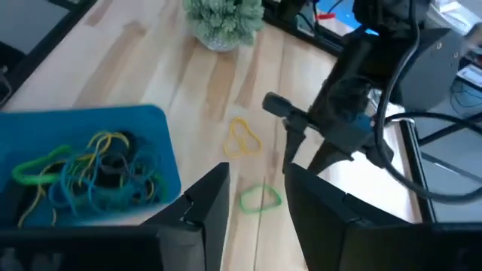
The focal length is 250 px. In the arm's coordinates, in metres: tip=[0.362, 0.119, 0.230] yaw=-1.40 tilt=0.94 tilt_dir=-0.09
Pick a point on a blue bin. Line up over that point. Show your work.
Blue bin: at (35, 131)
Going straight down, the gripper lands at: (183, 243)
Error right in the image ≈ -0.182 m
Error up in the image ≈ 0.101 m
Image right, in the arm's axes = (cos(yaw), sin(yaw)) = (cos(-1.40), sin(-1.40)) = (0.170, -0.985)
Image up, in the arm's axes = (-sin(yaw), cos(yaw)) = (0.985, 0.170)
Move = error right * image right + error up * image up = -0.182 * (0.170, -0.985) + 0.101 * (0.985, 0.170) = (0.069, 0.196) m
Target = tip + move = (0.362, 0.119) + (0.069, 0.196) = (0.431, 0.315) m
Distance to move = sqrt(0.069^2 + 0.196^2) = 0.208 m
Lined up to begin with (within 0.02 m)? 0.208 >= 0.02, so no
